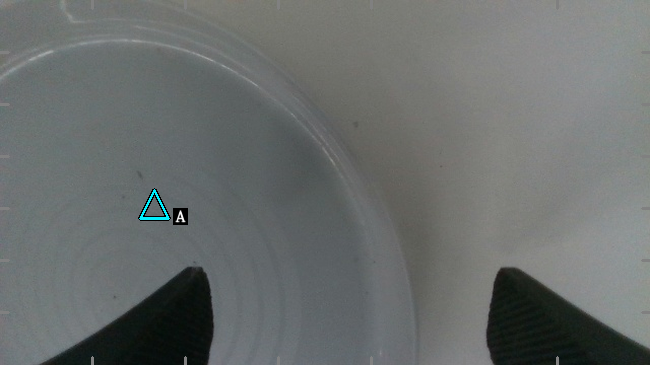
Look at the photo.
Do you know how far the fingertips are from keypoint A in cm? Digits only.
7.5
